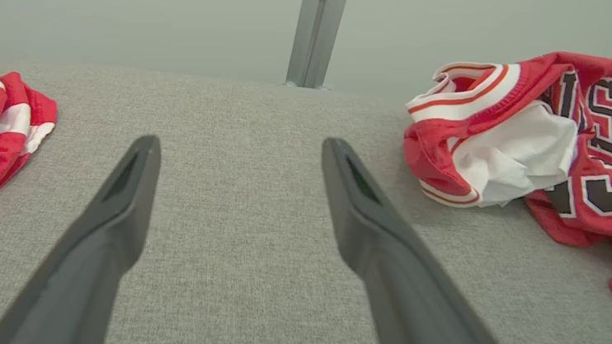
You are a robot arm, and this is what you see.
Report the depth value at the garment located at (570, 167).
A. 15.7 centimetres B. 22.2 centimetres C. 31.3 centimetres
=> C.
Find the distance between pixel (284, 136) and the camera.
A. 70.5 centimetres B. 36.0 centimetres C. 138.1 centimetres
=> B.
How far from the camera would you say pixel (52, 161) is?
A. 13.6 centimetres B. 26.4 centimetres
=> B.
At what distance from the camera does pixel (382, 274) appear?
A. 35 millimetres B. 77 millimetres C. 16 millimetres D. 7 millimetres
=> B.
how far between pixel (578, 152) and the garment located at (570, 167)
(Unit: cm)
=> 1.2 centimetres.
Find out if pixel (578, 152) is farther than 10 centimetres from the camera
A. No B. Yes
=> B.
